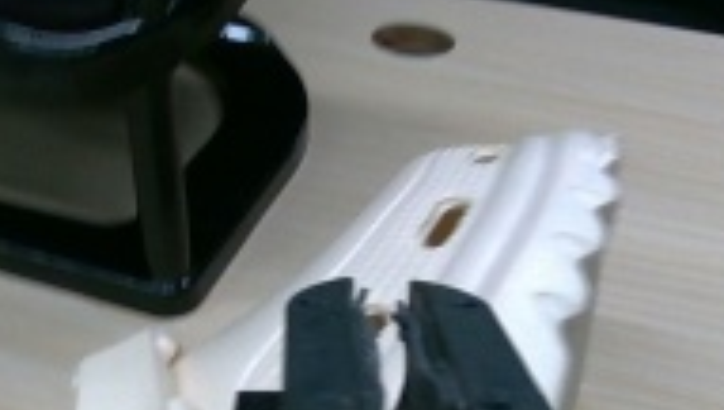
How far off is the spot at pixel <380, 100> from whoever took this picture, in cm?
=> 43.5 cm.
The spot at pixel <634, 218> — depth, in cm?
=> The camera is 36.1 cm from the spot at pixel <634, 218>.
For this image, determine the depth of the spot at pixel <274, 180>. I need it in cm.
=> That's 35.1 cm.
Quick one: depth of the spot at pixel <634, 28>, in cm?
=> About 53.4 cm from the camera.
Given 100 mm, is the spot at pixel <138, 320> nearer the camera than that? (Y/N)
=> N
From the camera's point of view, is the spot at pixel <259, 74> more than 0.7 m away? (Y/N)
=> N
